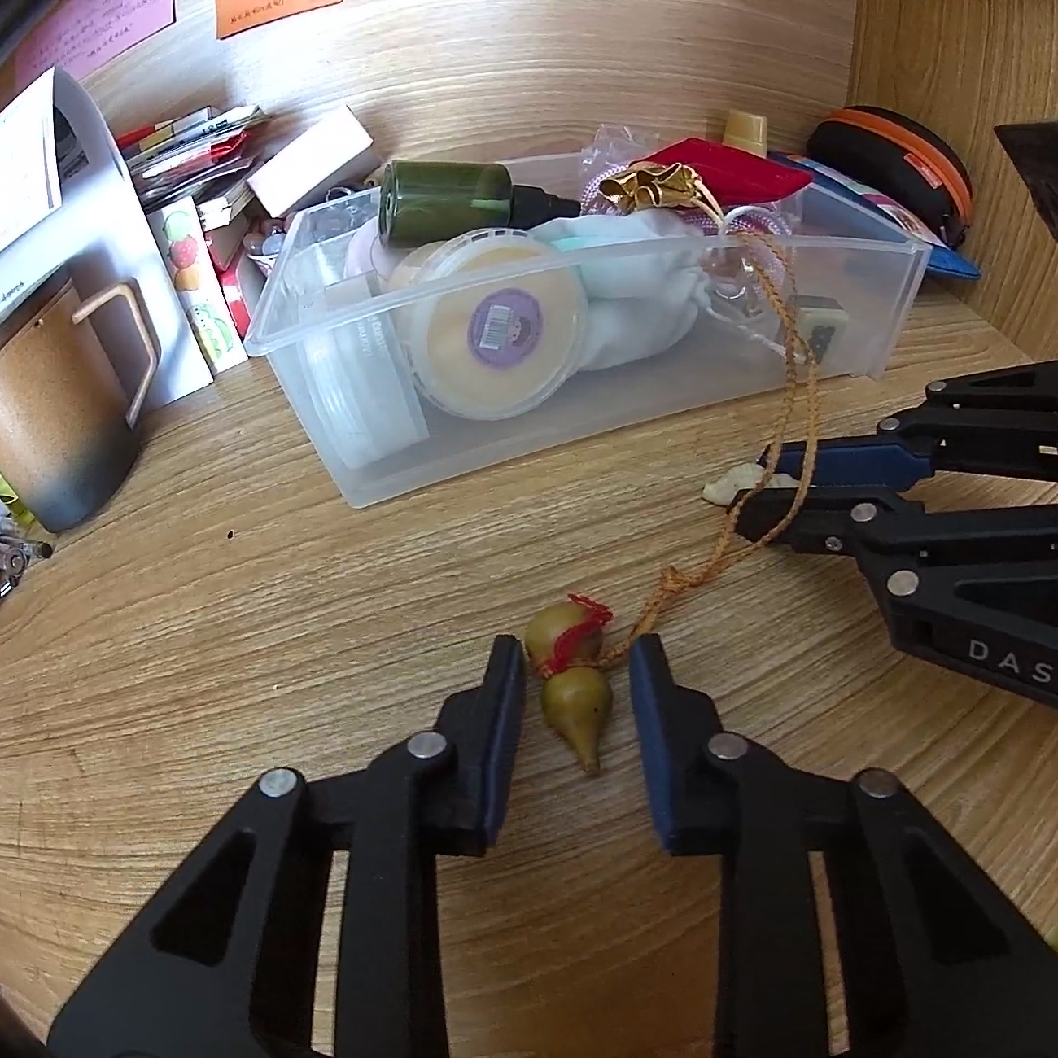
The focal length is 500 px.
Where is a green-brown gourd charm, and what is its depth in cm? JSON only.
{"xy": [564, 637], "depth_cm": 11.6}
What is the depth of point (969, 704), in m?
0.11
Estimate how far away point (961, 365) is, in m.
0.24
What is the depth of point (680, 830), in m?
0.07
